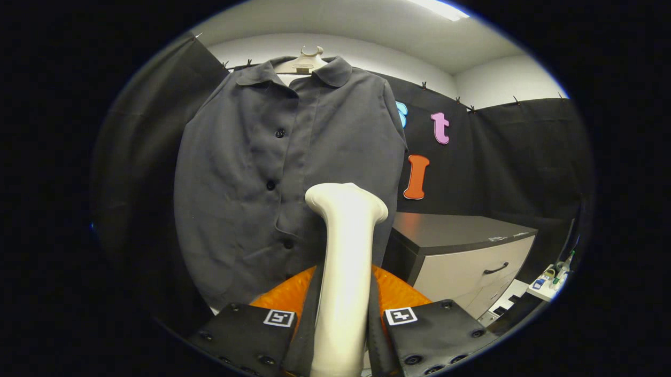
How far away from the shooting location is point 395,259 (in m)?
0.27

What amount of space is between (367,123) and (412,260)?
0.28 meters

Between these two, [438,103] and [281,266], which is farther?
[438,103]

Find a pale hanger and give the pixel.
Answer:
(306,60)

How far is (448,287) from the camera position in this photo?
237 mm

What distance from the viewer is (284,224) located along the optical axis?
0.26 metres

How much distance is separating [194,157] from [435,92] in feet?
5.61

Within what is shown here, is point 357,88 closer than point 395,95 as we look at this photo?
Yes

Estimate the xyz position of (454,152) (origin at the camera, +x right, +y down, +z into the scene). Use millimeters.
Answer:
(935, -336, 1130)

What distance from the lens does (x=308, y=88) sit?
291mm

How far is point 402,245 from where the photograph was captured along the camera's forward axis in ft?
0.86

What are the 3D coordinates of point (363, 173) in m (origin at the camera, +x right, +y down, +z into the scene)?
(0.045, -0.028, 0.282)

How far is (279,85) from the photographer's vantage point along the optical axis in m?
0.27

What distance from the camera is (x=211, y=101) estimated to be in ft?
0.87

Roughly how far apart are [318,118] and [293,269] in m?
0.30

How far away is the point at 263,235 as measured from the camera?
258 mm

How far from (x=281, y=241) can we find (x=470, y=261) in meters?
0.35

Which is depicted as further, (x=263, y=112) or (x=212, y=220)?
(x=263, y=112)

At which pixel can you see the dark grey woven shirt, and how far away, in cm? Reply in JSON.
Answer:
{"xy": [252, 178], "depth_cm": 26.7}

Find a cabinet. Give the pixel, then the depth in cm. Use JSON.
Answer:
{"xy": [465, 247], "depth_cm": 22.4}
